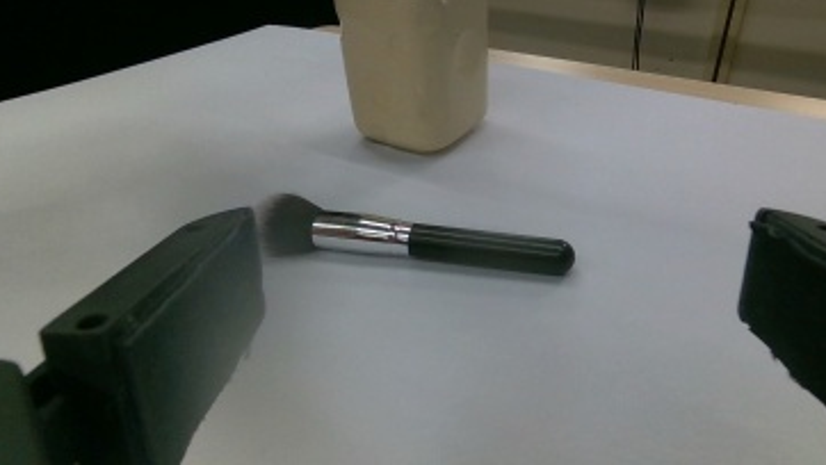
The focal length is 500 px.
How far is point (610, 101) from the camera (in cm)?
41.1
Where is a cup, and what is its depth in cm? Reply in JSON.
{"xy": [411, 10], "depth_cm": 28.9}
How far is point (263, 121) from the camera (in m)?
0.409
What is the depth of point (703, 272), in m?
0.237
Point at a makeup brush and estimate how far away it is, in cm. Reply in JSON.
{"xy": [304, 229], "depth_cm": 25.6}
